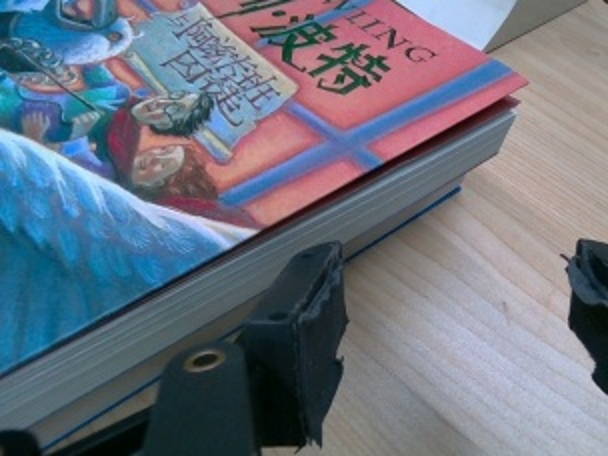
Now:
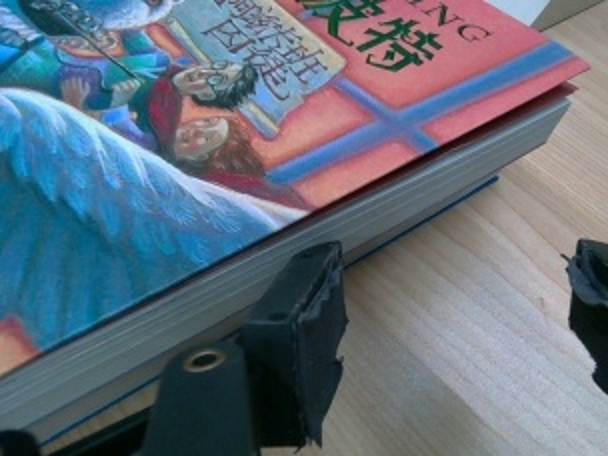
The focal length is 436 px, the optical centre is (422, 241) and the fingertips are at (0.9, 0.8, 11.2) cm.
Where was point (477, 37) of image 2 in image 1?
[423, 58]
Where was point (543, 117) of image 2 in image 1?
[486, 130]
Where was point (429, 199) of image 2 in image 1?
[381, 212]
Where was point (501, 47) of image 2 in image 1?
[445, 66]
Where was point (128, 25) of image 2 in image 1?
[88, 60]
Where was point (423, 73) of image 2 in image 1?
[370, 94]
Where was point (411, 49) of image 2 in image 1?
[360, 72]
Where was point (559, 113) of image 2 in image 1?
[504, 126]
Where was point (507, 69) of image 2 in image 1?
[449, 87]
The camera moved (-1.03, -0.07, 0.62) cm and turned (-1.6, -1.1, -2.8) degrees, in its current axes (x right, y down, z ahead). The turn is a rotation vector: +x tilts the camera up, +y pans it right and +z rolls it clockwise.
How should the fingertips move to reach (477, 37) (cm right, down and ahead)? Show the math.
Same point in image 1: (423, 58)
Lens distortion: small
Without the rotation = (423, 58) rotated by (1.6, 1.1, 2.8) degrees = (441, 44)
Shift in x = 441 - 477 = -36 px
Pixels from centre = 441 - 422 = 19 px
Depth = (focal length × move right - pixels from centre × move ahead) / shift = (436 × (-1.03) - 19 × 0.62) / (-36) = (-449.08 - 11.78) / (-36) = -460.86 / (-36) = 12.8 cm
Right of the camera = (x - centre x) × depth / focal length = (477 - 422) × 12.8 / 436 = 1.6 cm
Down from the camera = (y - centre y) × depth / focal length = (37 - 241) × 12.8 / 436 = -6.0 cm
From the fingertips = (right, down, depth) - fingertips = (1.6, -6.0, 12.8) - (0.9, 0.8, 11.2) = (0.7, -6.8, 1.6) cm
Would the fingertips close on that exact spot? no
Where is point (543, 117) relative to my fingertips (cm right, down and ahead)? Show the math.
Same point in image 1: (486, 130)
Lens distortion: small
Without the rotation = (486, 130) rotated by (1.6, 1.1, 2.8) degrees = (501, 120)
Shift in x = 501 - 543 = -42 px
Pixels from centre = 501 - 422 = 79 px
Depth = (focal length × move right - pixels from centre × move ahead) / shift = (436 × (-1.03) - 79 × 0.62) / (-42) = (-449.08 - 48.98) / (-42) = -498.06 / (-42) = 11.9 cm
Right of the camera = (x - centre x) × depth / focal length = (543 - 422) × 11.9 / 436 = 3.3 cm
Down from the camera = (y - centre y) × depth / focal length = (117 - 241) × 11.9 / 436 = -3.4 cm
From the fingertips = (right, down, depth) - fingertips = (3.3, -3.4, 11.9) - (0.9, 0.8, 11.2) = (2.4, -4.2, 0.7) cm
Would the fingertips close on that exact spot? no
